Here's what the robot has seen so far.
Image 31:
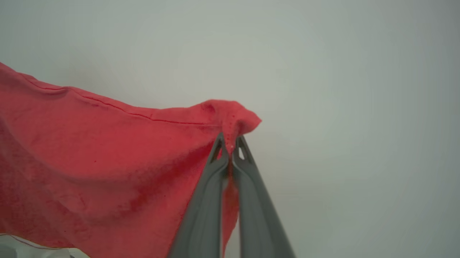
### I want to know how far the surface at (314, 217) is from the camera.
27.9 centimetres

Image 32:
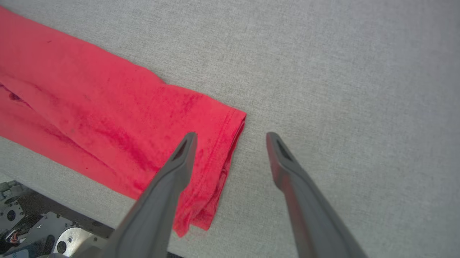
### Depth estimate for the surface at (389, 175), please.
17.5 centimetres

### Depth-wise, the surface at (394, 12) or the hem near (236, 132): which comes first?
the hem near (236, 132)

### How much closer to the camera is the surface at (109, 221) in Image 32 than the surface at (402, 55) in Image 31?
5.6 centimetres

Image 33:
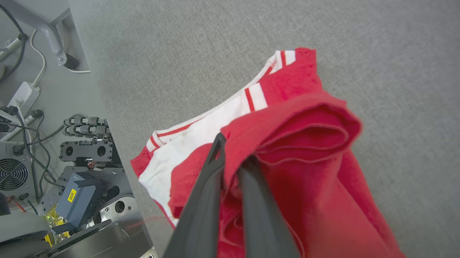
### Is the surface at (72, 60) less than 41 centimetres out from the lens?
no

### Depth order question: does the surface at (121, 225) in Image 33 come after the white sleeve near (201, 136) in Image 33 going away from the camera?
yes

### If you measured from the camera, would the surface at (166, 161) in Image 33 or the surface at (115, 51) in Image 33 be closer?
the surface at (166, 161) in Image 33

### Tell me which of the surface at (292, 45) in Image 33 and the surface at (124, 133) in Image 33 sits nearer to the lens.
the surface at (292, 45) in Image 33

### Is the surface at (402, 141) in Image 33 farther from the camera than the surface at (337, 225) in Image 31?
no

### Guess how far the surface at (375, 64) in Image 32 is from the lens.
19.5 centimetres

